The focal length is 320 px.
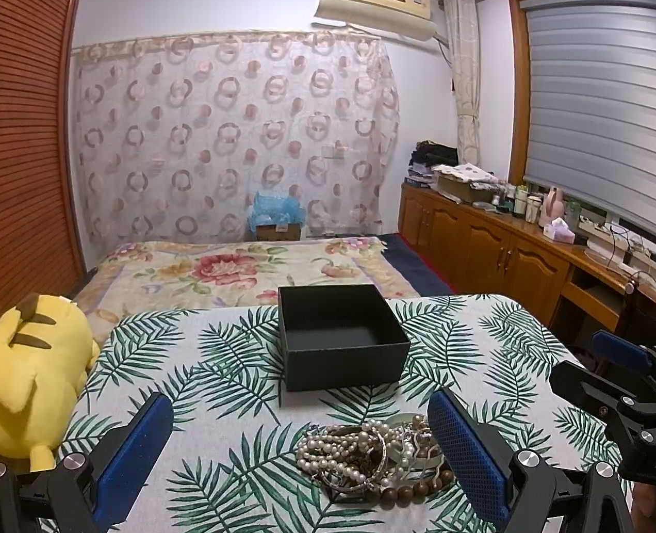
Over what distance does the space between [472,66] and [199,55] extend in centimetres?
188.3

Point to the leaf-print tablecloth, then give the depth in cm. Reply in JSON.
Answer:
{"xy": [250, 520], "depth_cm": 17.5}

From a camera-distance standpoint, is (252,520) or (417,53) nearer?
(252,520)

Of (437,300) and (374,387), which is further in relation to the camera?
(437,300)

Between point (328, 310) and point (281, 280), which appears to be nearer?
point (328, 310)

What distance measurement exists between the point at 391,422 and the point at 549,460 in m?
0.19

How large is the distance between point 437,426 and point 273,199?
7.114 ft

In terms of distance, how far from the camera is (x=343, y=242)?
5.196 feet

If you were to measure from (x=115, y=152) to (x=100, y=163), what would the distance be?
0.13 m

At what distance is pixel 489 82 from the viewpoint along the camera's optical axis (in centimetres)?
182.0

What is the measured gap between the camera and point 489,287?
158.4 centimetres

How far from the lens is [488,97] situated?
1865 mm

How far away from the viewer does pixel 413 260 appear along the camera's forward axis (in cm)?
145.2

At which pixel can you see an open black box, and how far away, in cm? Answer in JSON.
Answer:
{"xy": [338, 335], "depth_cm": 40.5}

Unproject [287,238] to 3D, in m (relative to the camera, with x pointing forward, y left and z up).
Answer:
(2.050, 0.260, 0.182)

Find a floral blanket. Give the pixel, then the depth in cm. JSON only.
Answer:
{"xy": [245, 272], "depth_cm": 124.5}

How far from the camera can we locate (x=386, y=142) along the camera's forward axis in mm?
2222

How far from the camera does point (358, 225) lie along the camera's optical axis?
2391mm

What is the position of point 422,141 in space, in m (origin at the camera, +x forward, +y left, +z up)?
(2.306, -0.751, 1.001)

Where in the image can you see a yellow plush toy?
[22,380]

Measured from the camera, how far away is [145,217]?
1.92 metres
